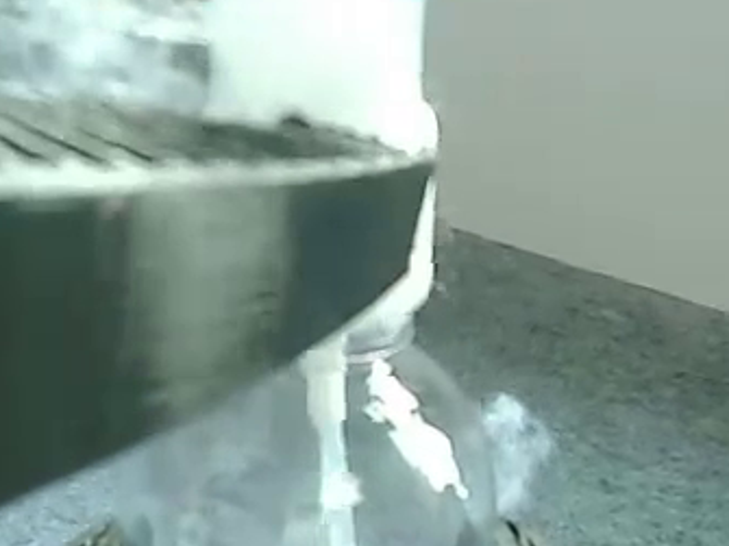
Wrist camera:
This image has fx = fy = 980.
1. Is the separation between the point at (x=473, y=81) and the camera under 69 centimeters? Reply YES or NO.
YES.
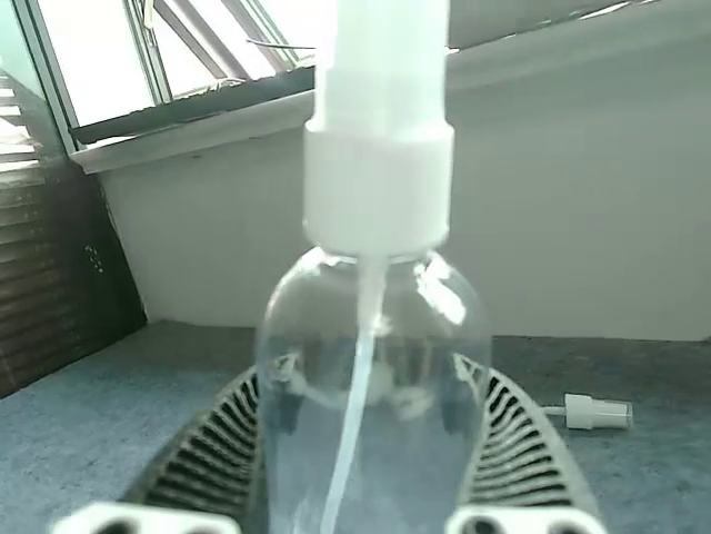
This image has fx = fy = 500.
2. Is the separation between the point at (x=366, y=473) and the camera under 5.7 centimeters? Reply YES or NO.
NO.
